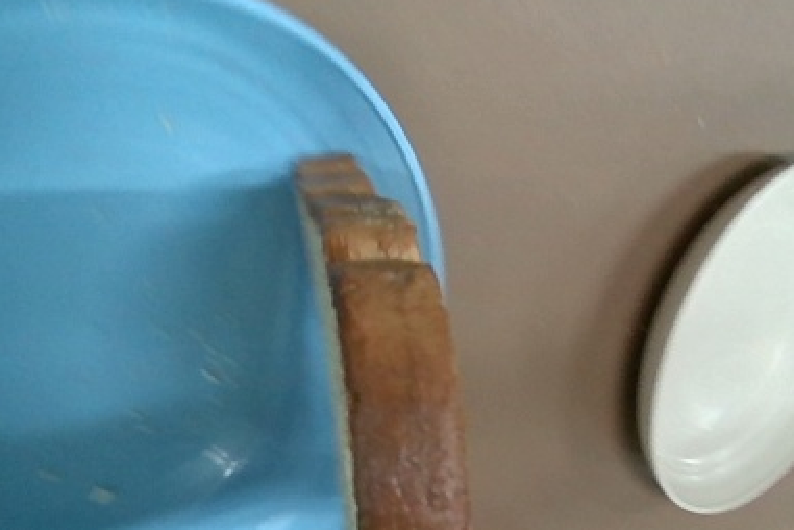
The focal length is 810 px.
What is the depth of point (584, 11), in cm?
29.3
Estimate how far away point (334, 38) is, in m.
0.238
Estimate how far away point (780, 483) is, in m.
0.553
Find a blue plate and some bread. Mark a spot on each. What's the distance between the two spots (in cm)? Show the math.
Blue plate: pixel (69, 480), depth ≈ 23.3 cm
Bread: pixel (388, 328), depth ≈ 13.2 cm
Gap across the image ≈ 11.0 cm
Depth gap = 23.3 - 13.2 = 10.1 cm
Distance = √(gap across the image² + depth gap²) = √(11.0² + 10.1²) = 14.9 cm
